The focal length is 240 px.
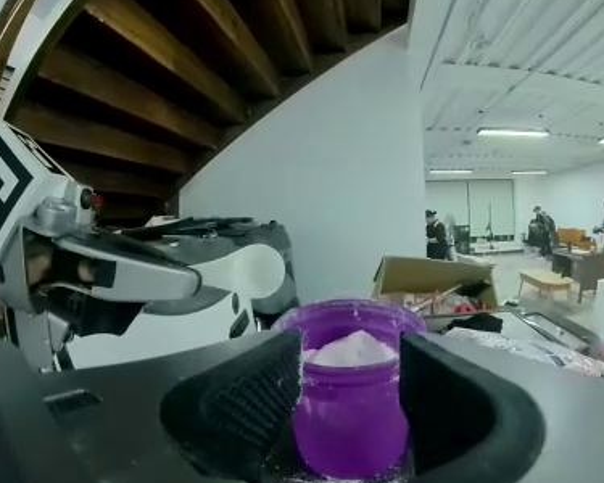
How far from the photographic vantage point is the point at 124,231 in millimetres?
506

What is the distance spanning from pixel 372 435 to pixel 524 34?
2.63 m

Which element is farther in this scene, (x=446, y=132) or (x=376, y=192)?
(x=446, y=132)

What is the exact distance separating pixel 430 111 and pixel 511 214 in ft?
8.97

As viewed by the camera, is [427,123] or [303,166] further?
[427,123]

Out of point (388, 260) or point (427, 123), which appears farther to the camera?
point (427, 123)

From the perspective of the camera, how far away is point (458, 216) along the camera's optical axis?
3887 mm

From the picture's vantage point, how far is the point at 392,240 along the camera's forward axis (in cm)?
152.8

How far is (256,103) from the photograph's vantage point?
60.66 inches

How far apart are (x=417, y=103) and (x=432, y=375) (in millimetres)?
1777

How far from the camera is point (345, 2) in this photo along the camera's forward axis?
1030 mm

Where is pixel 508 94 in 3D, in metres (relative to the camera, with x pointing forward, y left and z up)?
(1.919, -2.392, 1.734)

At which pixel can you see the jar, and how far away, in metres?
(351, 393), 0.186 metres

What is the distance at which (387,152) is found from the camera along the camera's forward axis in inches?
56.98

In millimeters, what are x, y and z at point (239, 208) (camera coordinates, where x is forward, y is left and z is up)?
(1701, 441, 225)

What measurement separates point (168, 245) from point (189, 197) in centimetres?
139.8

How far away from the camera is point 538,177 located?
3.11 metres

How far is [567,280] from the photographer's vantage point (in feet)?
7.04
